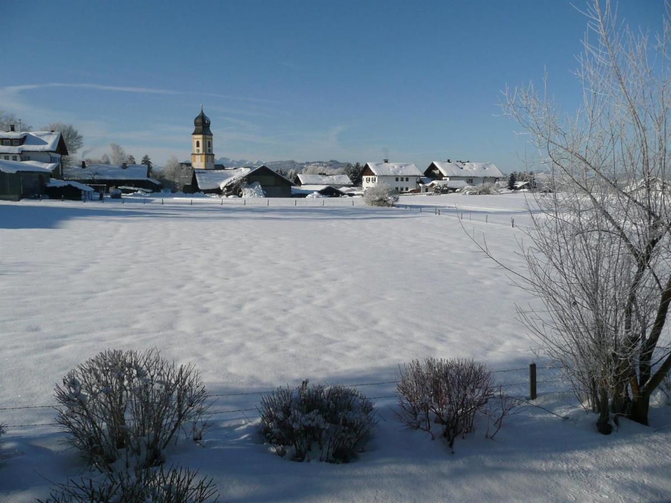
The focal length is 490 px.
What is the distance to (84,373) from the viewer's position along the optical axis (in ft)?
15.2

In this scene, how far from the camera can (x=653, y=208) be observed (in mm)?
4316

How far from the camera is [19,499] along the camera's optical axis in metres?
3.18

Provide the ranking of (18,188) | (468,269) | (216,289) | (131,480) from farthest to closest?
1. (18,188)
2. (468,269)
3. (216,289)
4. (131,480)

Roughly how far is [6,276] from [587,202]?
39.4 ft

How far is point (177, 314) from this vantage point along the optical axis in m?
8.88

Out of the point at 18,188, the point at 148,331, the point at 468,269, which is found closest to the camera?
the point at 148,331

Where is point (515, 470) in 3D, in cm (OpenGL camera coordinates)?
(148, -181, -402)

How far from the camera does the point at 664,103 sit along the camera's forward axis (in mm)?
4129

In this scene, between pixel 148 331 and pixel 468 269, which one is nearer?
pixel 148 331

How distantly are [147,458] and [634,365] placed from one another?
4.41 m

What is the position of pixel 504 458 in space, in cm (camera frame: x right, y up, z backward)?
(144, -177, -417)

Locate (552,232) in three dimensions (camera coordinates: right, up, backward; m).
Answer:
(2.15, 0.19, -4.83)

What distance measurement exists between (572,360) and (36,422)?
535 cm

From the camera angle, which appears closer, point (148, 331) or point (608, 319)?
point (608, 319)

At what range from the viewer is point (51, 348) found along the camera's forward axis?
22.6 feet

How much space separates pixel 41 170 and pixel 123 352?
39.0 m

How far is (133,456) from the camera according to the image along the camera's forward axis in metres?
3.82

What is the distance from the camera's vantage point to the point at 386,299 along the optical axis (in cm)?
1059

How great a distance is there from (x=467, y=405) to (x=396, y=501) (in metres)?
1.23

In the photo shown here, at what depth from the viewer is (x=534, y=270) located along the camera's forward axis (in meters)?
4.77

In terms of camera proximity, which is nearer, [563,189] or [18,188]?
[563,189]

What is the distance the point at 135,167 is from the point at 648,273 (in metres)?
74.5
